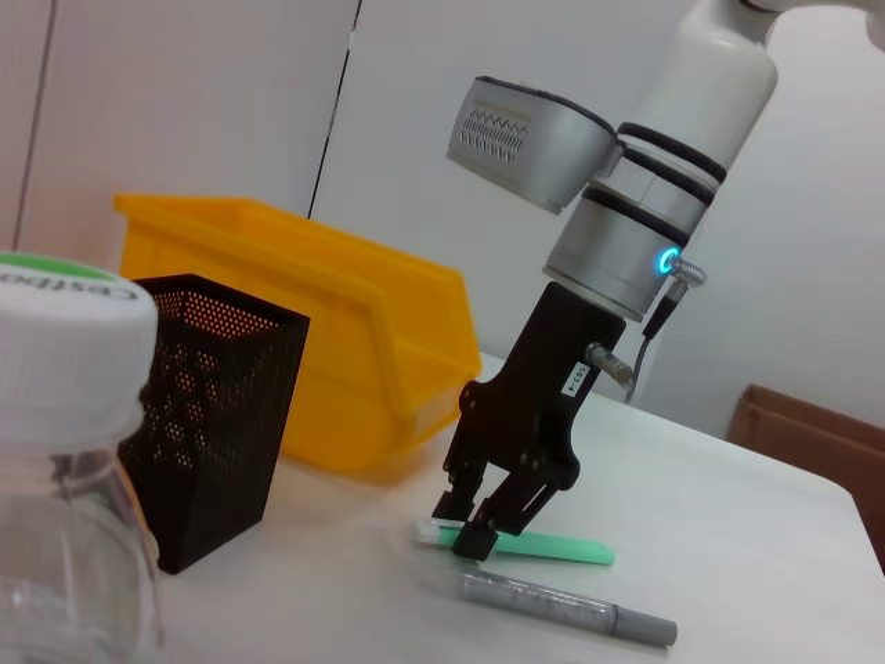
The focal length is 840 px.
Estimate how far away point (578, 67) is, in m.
0.816
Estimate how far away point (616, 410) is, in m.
0.789
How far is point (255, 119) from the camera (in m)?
0.753
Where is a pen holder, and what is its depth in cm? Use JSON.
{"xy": [209, 417], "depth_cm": 34.5}
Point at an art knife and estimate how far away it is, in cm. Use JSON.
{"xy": [553, 548], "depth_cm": 46.7}
